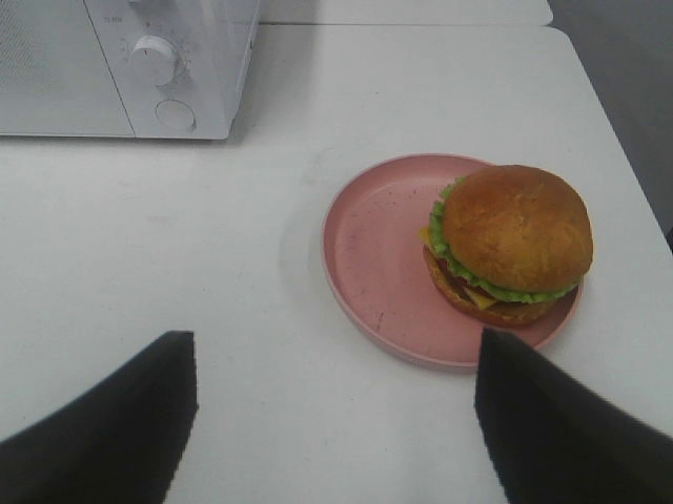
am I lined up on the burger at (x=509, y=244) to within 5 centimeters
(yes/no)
no
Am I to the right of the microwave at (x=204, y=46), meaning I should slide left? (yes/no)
yes
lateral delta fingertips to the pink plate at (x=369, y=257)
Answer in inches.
right by 1.4 inches
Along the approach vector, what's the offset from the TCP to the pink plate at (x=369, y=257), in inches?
12.0 inches
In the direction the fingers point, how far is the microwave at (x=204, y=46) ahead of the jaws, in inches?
14.7 inches
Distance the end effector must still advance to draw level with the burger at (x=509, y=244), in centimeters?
21.6 centimeters
